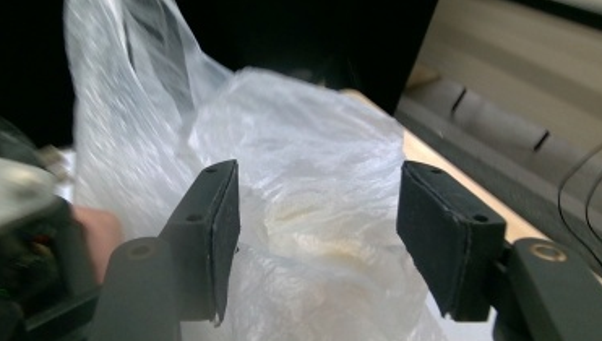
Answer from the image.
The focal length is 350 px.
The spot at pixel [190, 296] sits 7 cm from the camera.
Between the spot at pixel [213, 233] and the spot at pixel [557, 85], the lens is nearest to the spot at pixel [213, 233].
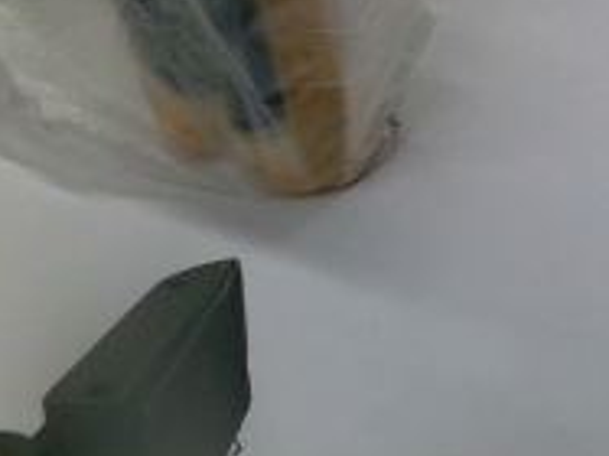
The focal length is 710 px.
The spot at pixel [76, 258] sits 30 cm from the camera.
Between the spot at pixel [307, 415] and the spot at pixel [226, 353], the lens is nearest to the spot at pixel [226, 353].
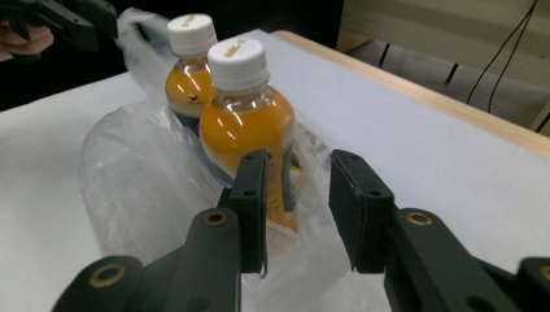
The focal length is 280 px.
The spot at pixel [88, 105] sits 44 cm from the camera.
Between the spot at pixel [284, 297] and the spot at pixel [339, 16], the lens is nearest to the spot at pixel [284, 297].
